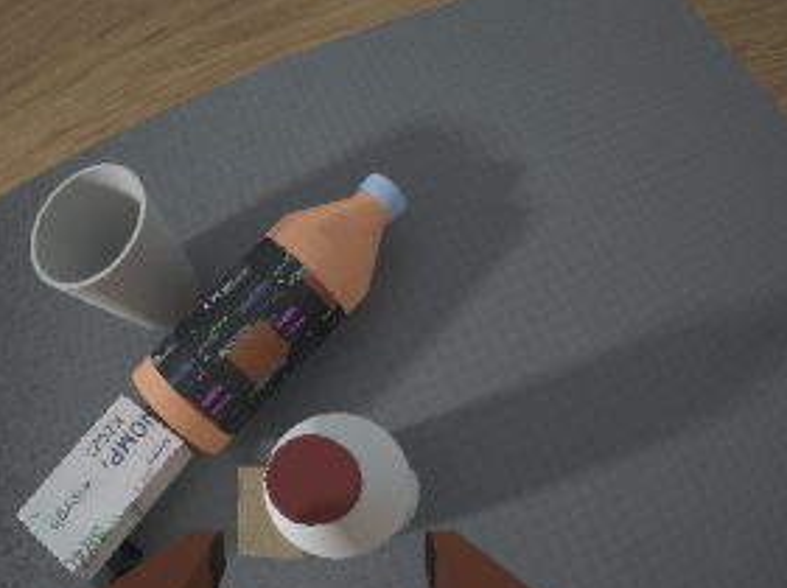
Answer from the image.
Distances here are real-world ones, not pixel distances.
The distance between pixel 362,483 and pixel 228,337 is 128 mm.
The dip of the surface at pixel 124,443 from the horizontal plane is 19°.
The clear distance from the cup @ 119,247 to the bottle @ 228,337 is 22 mm.
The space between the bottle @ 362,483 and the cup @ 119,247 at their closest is 126 mm.
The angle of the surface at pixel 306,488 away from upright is 90°.
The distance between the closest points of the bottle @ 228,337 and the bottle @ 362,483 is 44 mm.
